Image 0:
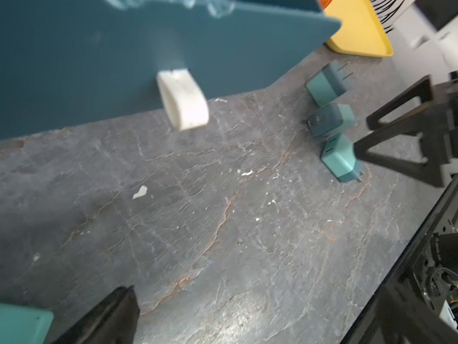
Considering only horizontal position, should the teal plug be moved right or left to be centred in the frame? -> left
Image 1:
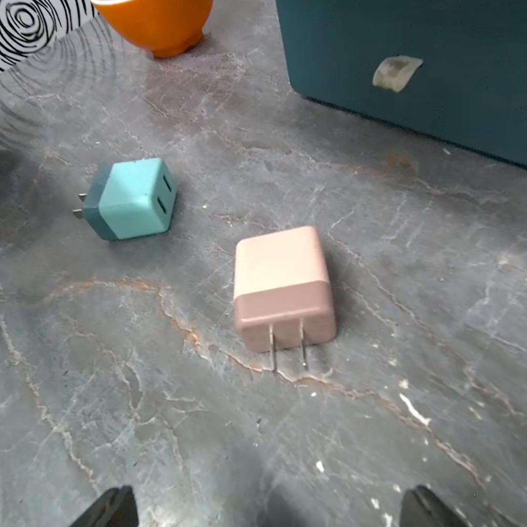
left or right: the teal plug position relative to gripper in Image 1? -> left
